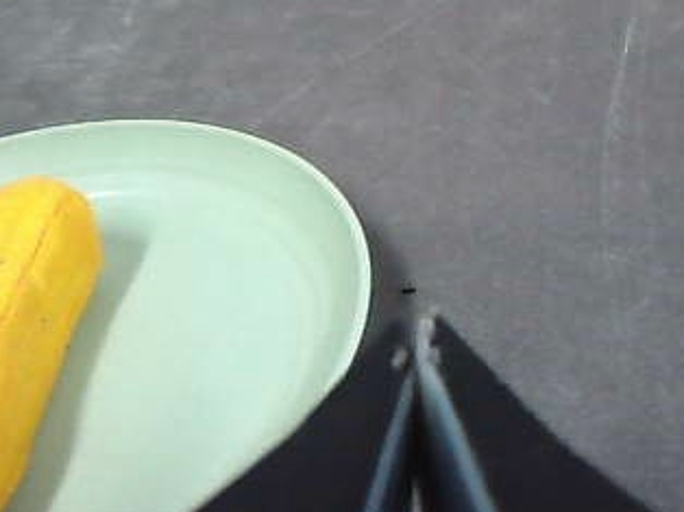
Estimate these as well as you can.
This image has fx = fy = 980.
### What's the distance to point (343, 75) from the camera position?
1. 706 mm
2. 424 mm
2. 424 mm

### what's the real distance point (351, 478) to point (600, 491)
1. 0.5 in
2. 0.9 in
2. 0.9 in

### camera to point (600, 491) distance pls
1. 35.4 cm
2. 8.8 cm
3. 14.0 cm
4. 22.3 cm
2. 8.8 cm

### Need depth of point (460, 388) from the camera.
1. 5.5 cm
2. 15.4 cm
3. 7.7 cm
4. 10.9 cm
4. 10.9 cm

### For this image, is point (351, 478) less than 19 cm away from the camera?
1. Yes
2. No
1. Yes

